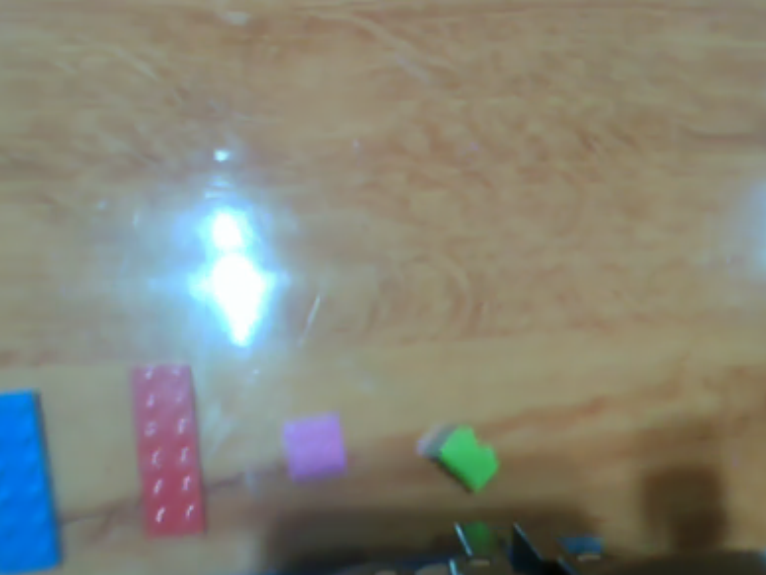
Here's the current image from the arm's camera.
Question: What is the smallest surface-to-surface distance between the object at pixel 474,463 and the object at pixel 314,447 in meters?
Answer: 0.026

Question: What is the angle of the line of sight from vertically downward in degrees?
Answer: 11

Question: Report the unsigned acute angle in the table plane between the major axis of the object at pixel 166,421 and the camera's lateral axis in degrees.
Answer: 84

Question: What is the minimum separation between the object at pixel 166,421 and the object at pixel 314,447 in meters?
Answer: 0.023

